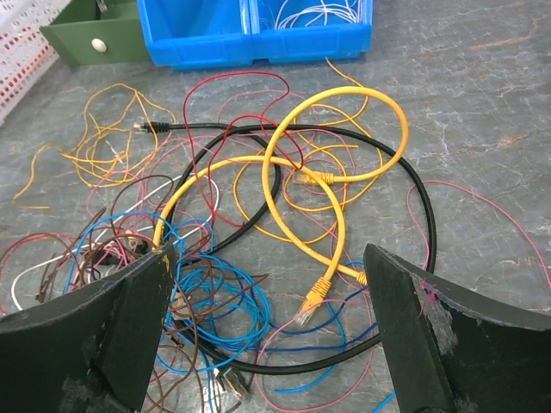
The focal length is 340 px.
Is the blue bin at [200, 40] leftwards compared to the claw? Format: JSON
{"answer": true}
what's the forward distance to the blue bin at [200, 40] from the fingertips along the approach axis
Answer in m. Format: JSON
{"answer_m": 0.383}
